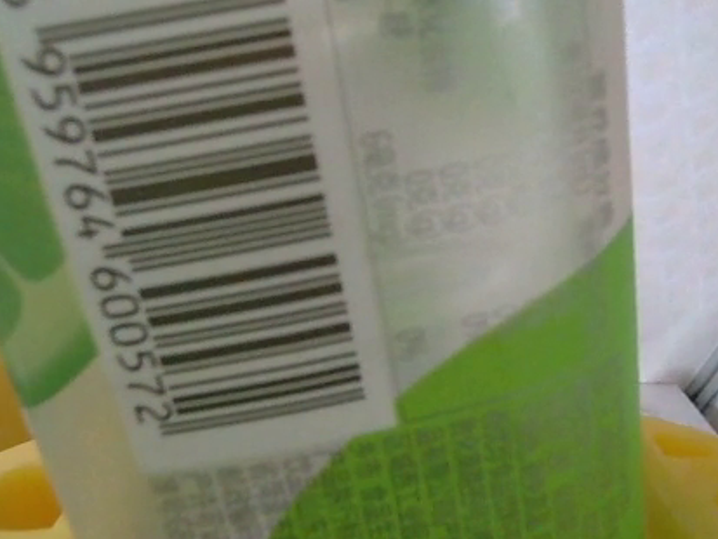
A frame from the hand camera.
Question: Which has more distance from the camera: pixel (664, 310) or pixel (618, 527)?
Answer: pixel (664, 310)

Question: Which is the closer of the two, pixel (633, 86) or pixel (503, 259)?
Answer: pixel (503, 259)

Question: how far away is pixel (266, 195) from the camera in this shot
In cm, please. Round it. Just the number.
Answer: 5

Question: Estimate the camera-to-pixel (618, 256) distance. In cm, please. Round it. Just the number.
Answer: 6

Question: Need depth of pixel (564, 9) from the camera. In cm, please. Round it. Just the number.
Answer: 5

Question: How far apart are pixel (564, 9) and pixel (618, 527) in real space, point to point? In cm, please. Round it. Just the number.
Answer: 5

